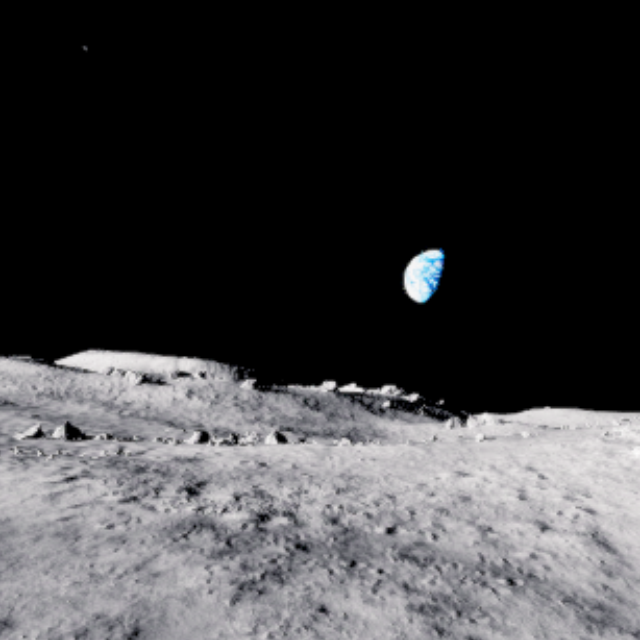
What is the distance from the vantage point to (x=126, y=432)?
241ft

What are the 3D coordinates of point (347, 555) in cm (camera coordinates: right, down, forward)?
(73, 558, 1548)

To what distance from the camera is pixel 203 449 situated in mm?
43490

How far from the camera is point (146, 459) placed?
34478mm

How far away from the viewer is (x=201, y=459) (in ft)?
116

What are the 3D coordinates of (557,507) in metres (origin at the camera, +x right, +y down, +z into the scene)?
(7.94, 6.33, 20.81)

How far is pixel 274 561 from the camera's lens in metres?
14.7

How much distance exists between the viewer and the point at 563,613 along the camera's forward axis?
11.8 metres

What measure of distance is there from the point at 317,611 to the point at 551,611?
441 centimetres

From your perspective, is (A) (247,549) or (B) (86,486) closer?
(A) (247,549)

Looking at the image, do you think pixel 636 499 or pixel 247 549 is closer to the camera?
pixel 247 549

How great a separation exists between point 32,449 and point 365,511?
26.8 meters

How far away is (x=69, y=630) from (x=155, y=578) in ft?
8.86

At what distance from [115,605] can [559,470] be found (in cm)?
2074

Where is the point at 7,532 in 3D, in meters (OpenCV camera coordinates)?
(-6.73, 4.86, 16.34)

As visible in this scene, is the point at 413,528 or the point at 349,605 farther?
the point at 413,528

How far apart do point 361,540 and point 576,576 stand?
5.46 meters

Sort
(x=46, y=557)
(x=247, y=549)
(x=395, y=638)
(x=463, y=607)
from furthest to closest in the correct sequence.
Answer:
1. (x=247, y=549)
2. (x=46, y=557)
3. (x=463, y=607)
4. (x=395, y=638)

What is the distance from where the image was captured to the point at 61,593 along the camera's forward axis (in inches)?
487

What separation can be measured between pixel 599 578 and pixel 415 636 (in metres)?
5.47

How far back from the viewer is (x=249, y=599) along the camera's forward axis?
12.3m

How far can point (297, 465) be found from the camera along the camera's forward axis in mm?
32523

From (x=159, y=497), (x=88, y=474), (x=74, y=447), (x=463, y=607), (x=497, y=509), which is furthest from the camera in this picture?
(x=74, y=447)
